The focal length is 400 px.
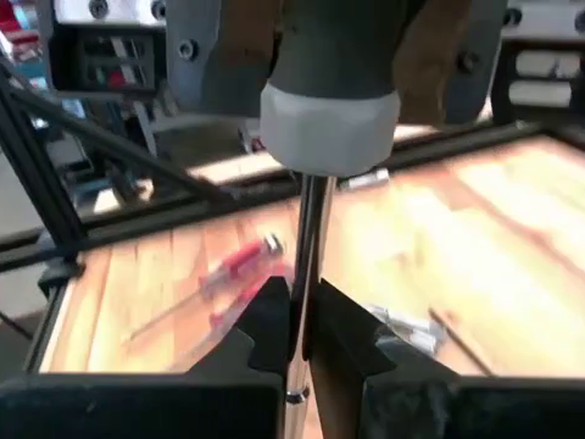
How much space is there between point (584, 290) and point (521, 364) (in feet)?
0.372

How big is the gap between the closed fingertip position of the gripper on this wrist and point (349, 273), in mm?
338

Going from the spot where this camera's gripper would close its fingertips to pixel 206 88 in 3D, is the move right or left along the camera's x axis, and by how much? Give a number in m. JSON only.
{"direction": "left", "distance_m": 0.023}

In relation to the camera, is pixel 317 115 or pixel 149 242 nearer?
pixel 317 115

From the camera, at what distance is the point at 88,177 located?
2238mm

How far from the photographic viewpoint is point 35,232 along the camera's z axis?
55.4 cm

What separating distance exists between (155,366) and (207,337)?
56mm

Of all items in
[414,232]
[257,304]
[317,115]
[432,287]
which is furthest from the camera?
[414,232]

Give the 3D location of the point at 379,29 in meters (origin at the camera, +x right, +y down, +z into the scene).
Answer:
(0.013, -0.028, 0.060)

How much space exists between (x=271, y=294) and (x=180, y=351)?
32.1 centimetres

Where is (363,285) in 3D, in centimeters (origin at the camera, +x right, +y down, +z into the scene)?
(7.4, 7.0, 42.1)

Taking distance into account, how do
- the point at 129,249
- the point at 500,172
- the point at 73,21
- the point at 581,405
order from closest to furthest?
the point at 581,405, the point at 73,21, the point at 129,249, the point at 500,172

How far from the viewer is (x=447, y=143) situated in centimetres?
63.5

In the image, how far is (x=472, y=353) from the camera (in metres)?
0.340

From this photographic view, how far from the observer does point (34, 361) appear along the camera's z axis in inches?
15.03

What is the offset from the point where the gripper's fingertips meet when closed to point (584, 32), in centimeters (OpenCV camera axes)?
(8.0, -7.2, 0.8)

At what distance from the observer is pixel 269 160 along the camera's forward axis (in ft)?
2.275

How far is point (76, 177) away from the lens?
2222 mm

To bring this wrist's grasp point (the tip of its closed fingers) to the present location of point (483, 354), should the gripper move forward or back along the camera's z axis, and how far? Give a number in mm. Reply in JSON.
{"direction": "forward", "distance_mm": 229}

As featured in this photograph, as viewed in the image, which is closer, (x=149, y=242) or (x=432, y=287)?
(x=432, y=287)

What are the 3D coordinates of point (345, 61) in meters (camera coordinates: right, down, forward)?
(0.008, -0.024, 0.061)

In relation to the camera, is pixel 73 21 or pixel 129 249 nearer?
pixel 73 21

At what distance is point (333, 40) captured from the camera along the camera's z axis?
0.060m

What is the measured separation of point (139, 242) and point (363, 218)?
0.311 meters

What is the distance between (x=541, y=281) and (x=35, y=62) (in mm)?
2238

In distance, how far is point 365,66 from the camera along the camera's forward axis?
0.062 m

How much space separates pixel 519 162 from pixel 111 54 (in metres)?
0.599
